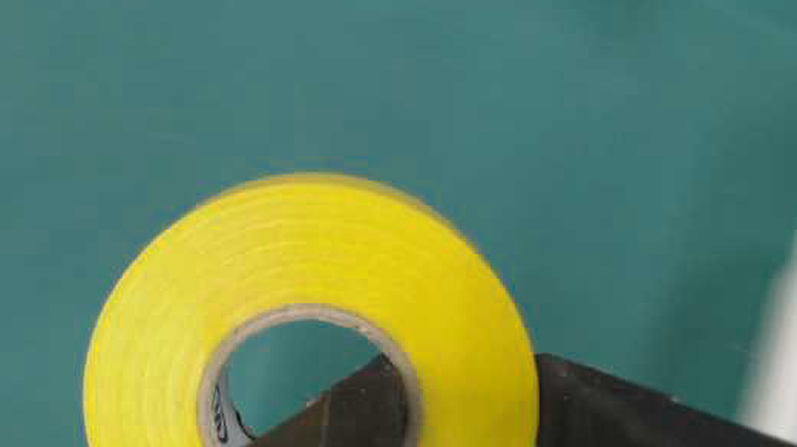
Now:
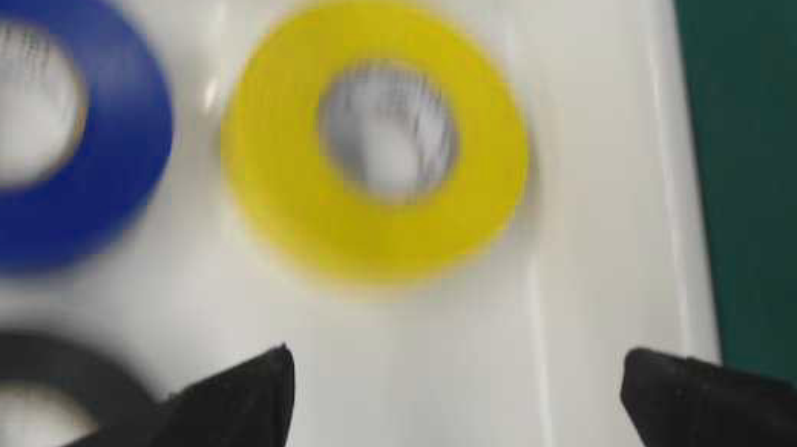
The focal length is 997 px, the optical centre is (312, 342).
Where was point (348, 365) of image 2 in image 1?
out of view
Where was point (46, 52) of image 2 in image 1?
out of view
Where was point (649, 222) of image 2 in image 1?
out of view
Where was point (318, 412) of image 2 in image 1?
out of view
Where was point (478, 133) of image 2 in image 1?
out of view
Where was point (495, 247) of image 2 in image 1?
out of view
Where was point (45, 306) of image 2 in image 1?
out of view
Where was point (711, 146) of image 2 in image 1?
out of view
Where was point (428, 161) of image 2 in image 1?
out of view
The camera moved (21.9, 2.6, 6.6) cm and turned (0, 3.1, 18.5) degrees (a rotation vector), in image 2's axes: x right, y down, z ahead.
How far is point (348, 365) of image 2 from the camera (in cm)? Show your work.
Match in image 1: out of view, so can't triangulate
Depth by eye ≈ 24.4 cm
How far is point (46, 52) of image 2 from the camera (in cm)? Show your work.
Match in image 1: out of view, so can't triangulate
Depth by eye ≈ 21.4 cm
